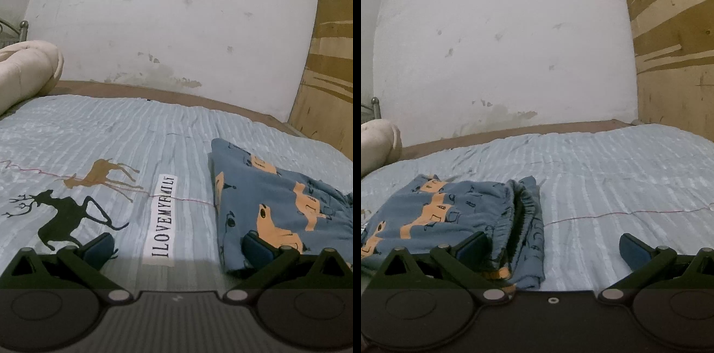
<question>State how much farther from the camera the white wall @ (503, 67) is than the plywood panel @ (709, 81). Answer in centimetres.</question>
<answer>approx. 80.9 centimetres</answer>
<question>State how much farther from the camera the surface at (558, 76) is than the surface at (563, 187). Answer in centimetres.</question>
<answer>approx. 101.9 centimetres</answer>
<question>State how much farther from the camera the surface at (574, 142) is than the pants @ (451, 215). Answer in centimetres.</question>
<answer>approx. 30.8 centimetres</answer>
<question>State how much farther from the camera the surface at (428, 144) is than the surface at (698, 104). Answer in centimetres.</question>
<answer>approx. 78.6 centimetres</answer>
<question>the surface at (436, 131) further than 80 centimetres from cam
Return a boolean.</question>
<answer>true</answer>
